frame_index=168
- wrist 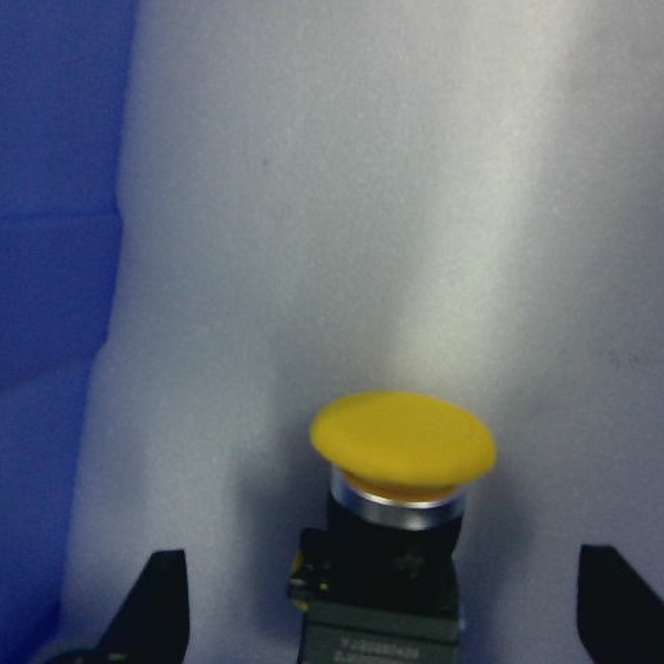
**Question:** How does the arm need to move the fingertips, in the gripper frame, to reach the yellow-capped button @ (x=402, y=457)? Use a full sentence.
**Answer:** Seen from the gripper's frame, the fingertips reach the yellow-capped button @ (x=402, y=457) by moving 0.002 m right, 0.036 m up and 0.029 m back.

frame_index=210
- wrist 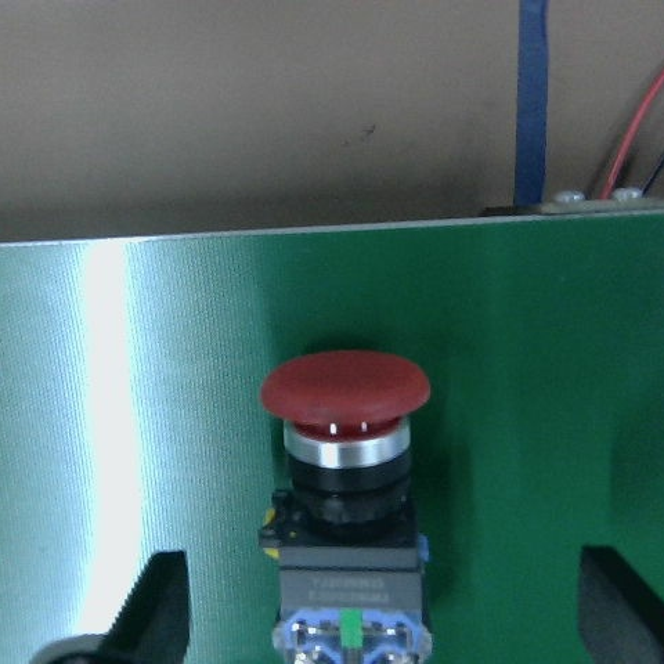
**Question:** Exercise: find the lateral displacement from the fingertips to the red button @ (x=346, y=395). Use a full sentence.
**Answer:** Centering the tool tip on the red button @ (x=346, y=395) calls for a sideways translation of 0.009 m left.

